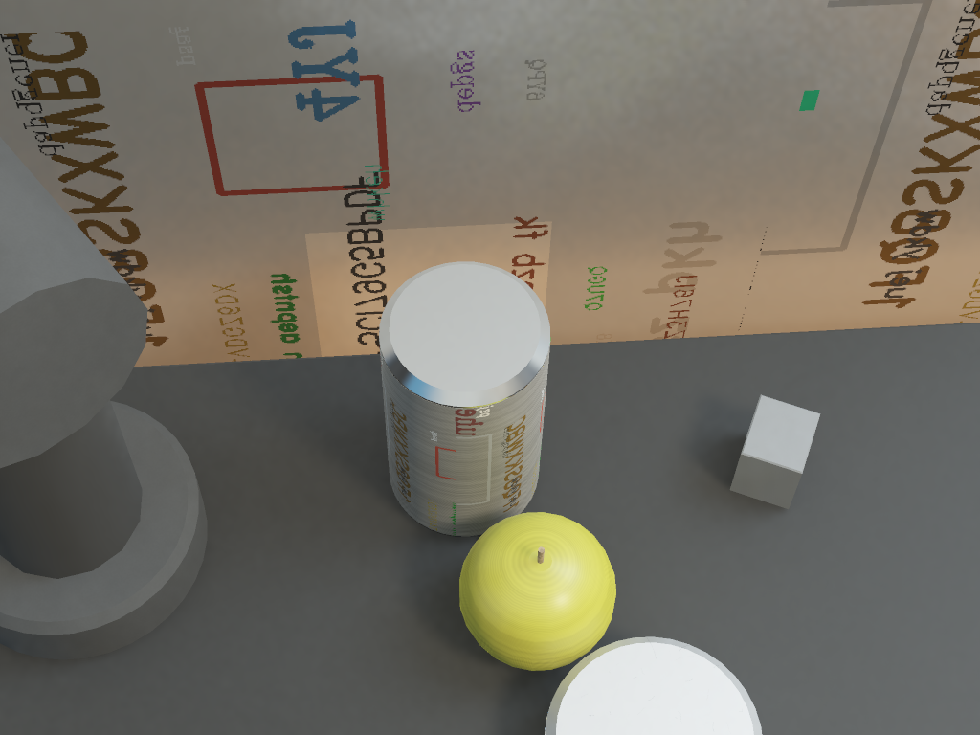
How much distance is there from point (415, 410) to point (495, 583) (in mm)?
77

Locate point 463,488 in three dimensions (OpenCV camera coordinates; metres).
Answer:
(-0.011, 0.049, 0.684)

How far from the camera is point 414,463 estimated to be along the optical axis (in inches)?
26.77

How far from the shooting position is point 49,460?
23.65 inches

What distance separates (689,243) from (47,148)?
296 millimetres

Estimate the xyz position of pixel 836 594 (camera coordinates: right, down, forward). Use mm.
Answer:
(149, 97, 718)

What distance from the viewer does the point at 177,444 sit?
71.3 cm

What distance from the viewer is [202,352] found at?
845mm

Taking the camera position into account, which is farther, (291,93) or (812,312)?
(812,312)

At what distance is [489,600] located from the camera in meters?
0.66

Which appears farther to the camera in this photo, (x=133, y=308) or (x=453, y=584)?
(x=453, y=584)

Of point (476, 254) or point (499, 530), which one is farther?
point (476, 254)

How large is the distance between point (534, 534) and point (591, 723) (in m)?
0.08

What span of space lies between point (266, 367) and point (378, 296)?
7.3 centimetres

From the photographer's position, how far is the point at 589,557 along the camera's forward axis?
0.67 m

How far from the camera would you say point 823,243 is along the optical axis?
80.1 cm

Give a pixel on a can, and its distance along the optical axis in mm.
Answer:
(464,395), 626 mm

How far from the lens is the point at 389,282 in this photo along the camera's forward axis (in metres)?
0.80
